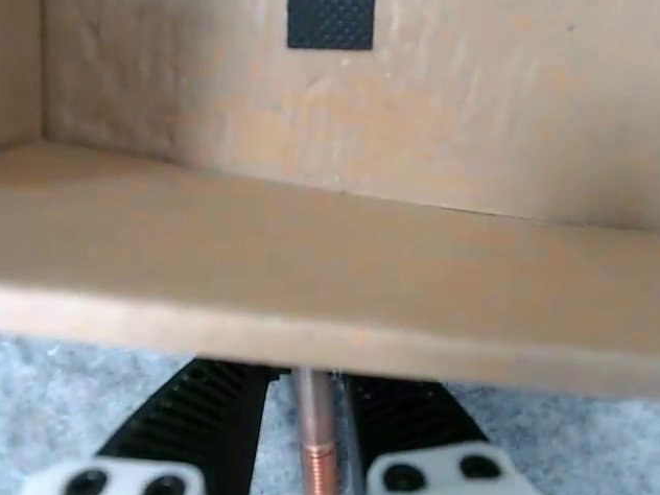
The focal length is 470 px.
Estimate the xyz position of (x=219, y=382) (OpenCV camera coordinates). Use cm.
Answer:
(-2.2, 2.7, 9.6)

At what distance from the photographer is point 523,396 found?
0.357 feet

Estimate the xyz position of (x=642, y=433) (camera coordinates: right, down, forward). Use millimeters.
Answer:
(73, 43, 112)

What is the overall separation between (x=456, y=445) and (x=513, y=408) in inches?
1.47

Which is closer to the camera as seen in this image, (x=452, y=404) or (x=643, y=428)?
(x=452, y=404)

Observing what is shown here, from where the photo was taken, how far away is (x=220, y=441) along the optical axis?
0.084 m

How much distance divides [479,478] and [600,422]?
0.054 meters

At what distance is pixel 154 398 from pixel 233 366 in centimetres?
1.7

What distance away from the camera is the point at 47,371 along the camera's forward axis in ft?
0.334

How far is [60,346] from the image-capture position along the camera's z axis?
99 mm

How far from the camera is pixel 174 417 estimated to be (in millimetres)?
87

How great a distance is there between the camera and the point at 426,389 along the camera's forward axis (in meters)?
0.096

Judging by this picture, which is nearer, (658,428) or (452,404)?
(452,404)

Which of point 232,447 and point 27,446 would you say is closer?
point 232,447

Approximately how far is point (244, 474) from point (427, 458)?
35 mm

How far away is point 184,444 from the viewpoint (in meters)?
0.082

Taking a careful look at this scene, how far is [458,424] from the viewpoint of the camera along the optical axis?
86mm

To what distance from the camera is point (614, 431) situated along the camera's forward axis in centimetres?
11.2

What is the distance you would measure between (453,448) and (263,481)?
0.061m

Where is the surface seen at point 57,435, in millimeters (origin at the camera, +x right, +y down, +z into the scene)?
(-62, 43, 108)
